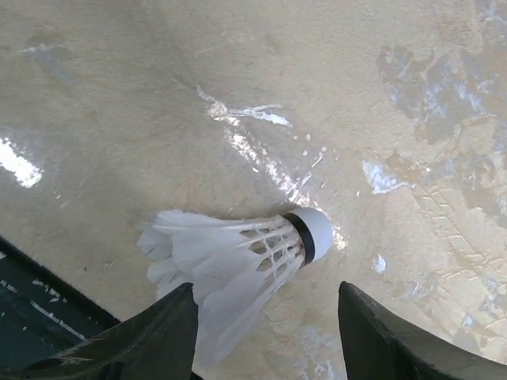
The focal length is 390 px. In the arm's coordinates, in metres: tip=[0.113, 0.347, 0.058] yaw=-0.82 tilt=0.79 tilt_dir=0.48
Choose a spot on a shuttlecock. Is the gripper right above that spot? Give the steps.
Shuttlecock: pixel (233, 260)
Going straight down, the gripper lands at: (263, 288)
Error right in the image ≈ -0.013 m
Error up in the image ≈ 0.012 m
Image right, in the arm's axes = (cos(yaw), sin(yaw)) = (cos(-0.82), sin(-0.82)) = (0.682, -0.731)
Image up, in the arm's axes = (-sin(yaw), cos(yaw)) = (0.731, 0.682)
Move = error right * image right + error up * image up = -0.013 * (0.682, -0.731) + 0.012 * (0.731, 0.682) = (0.000, 0.018) m
New position = tip + move = (0.113, 0.347) + (0.000, 0.018) = (0.113, 0.365) m
Length of the move = sqrt(0.000^2 + 0.018^2) = 0.018 m
Lined up (within 0.02 m)? 0.018 < 0.02, so yes
